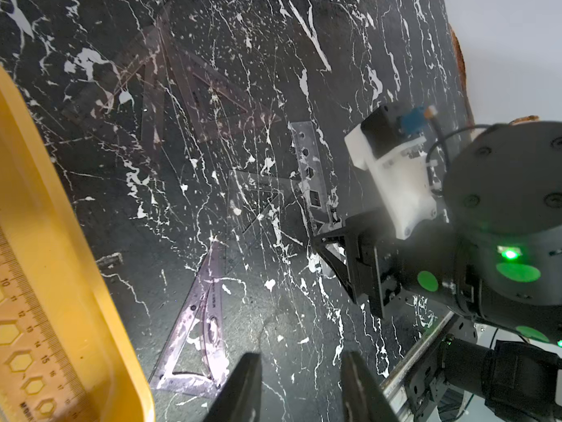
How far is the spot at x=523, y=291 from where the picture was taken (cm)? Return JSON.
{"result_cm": 13.5}

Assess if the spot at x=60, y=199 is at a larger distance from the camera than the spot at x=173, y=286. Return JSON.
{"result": false}

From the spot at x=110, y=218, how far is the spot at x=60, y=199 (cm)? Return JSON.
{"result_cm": 6.8}

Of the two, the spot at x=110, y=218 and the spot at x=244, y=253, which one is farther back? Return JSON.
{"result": "spot at x=244, y=253"}

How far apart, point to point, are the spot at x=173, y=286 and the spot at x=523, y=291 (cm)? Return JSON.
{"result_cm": 23.1}

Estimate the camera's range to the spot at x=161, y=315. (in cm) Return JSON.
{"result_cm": 21.9}

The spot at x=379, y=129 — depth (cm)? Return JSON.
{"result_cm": 21.1}

